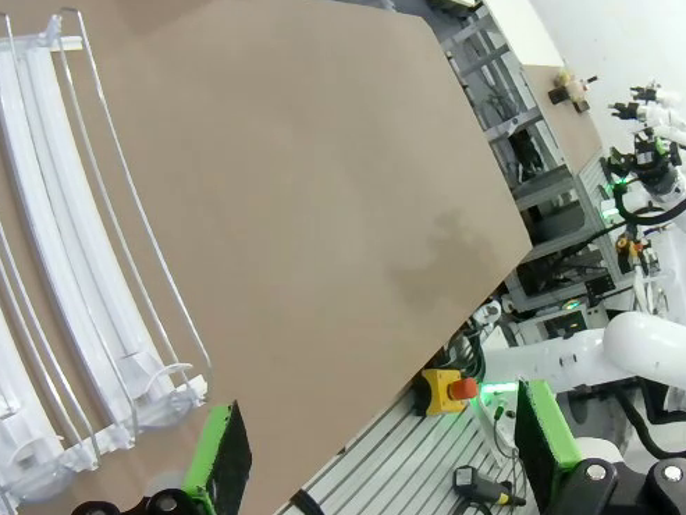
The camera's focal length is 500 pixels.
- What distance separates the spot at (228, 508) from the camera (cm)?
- 11.6 cm
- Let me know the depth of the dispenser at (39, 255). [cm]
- 36.2 cm
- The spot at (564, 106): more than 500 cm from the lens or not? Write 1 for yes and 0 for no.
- 0
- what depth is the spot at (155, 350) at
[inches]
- 16.2 in
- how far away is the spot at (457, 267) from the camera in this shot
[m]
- 0.827 m
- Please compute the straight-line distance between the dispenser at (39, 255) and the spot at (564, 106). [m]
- 2.939 m
